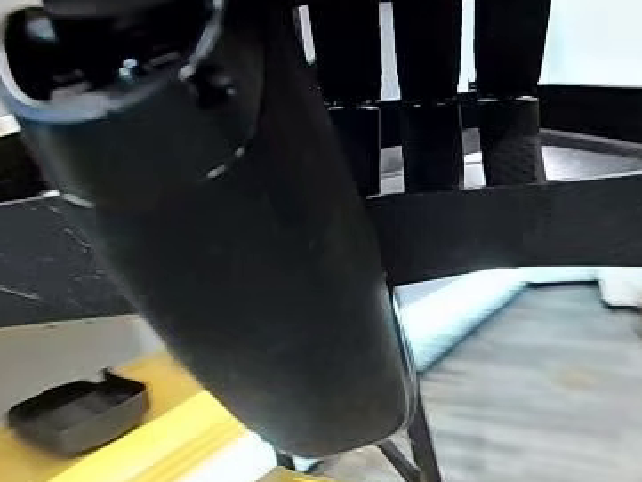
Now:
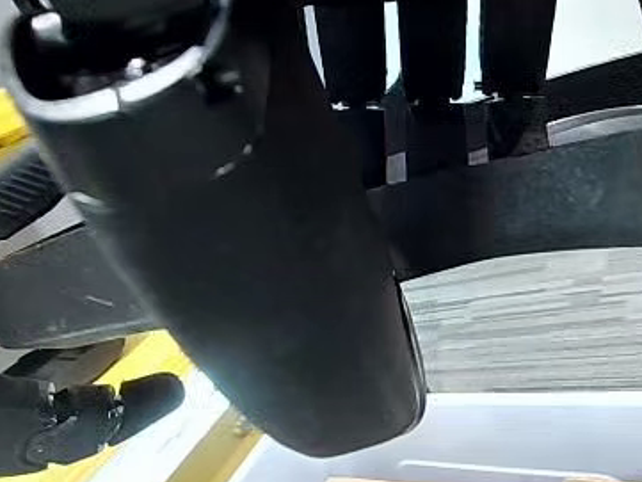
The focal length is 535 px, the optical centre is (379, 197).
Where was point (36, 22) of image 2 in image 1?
on the gripper
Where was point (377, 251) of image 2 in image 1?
on the gripper
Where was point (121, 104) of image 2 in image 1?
moved
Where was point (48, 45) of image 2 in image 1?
on the gripper
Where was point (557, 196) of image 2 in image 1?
moved
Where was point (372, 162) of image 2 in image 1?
moved
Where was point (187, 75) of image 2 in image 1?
moved
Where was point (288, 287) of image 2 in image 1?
on the gripper
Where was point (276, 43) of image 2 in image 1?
on the gripper
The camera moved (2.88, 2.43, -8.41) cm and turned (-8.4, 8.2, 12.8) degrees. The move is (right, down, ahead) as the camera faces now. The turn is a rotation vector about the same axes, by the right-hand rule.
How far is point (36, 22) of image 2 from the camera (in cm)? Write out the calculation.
In image 1: it moves with the camera, so can't triangulate
Depth by eye ~ 6.1 cm
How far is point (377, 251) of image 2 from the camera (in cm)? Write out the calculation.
In image 1: it moves with the camera, so can't triangulate
Depth by eye ~ 8.4 cm
